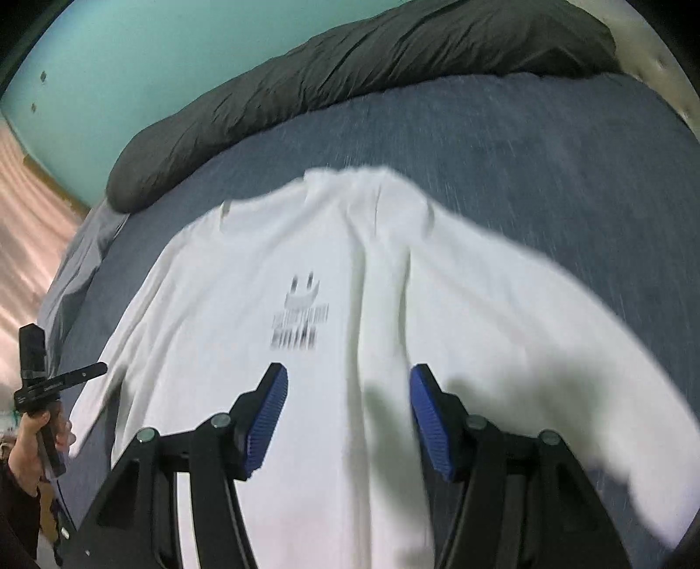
The dark grey bolster at pixel x=350, y=70 is farther from the camera than pixel x=346, y=253 by 17.0 centimeters.
The Euclidean distance from pixel x=571, y=218 to pixel x=329, y=232 measures 25.9 centimeters.
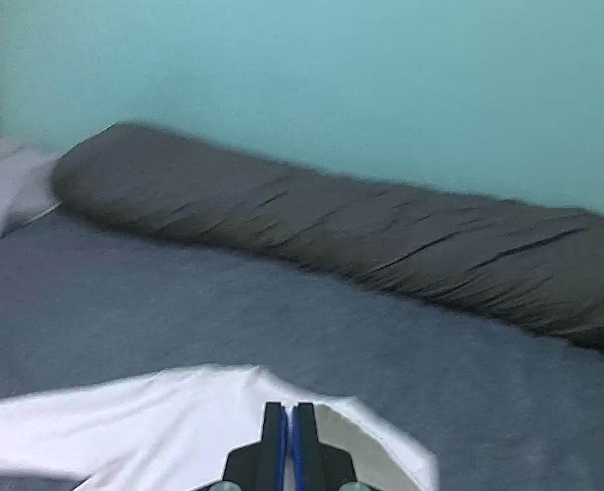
Pixel x=535, y=15 is farther from the camera than pixel x=23, y=408 by 27.8 centimeters.
The Euclidean distance from pixel x=88, y=484 to pixel x=407, y=370 measures 54.9 centimeters.
